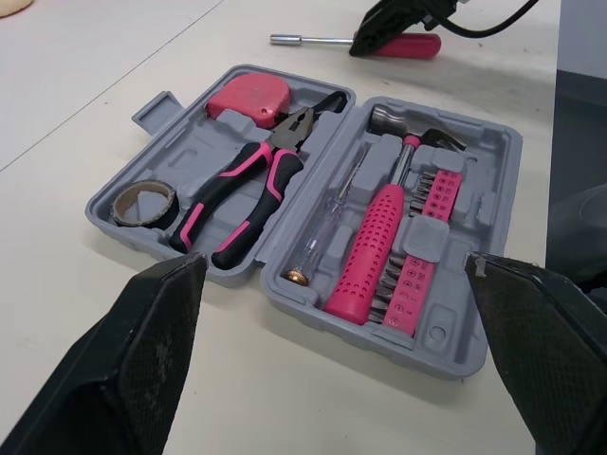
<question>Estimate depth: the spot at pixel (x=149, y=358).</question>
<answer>Around 6.4 centimeters</answer>
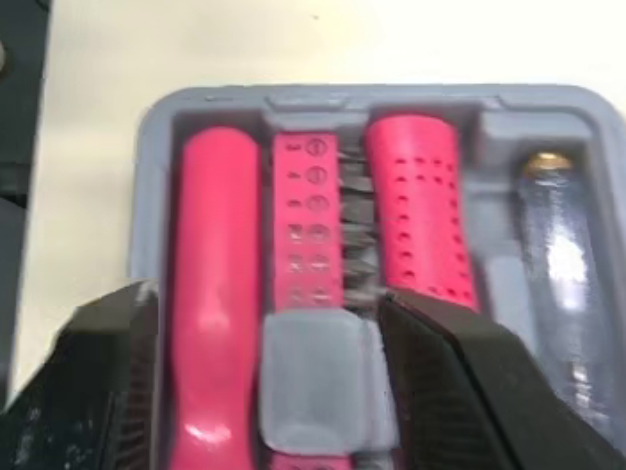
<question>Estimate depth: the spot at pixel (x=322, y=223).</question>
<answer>Around 17.0 centimeters</answer>
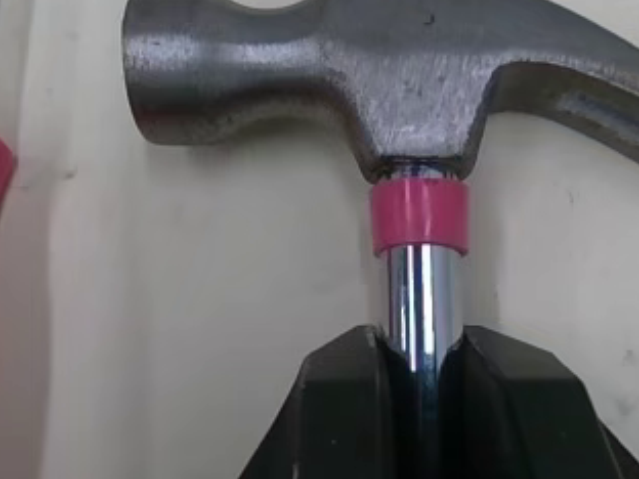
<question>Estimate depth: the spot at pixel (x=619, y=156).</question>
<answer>Around 10.6 centimeters</answer>
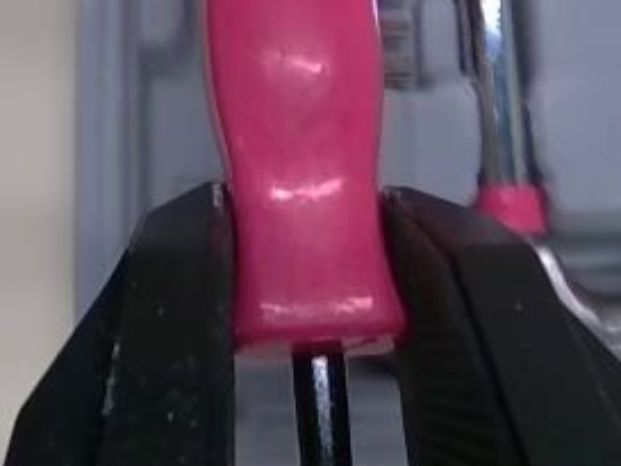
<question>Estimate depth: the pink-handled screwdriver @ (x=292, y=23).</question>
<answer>Around 9.6 centimeters</answer>
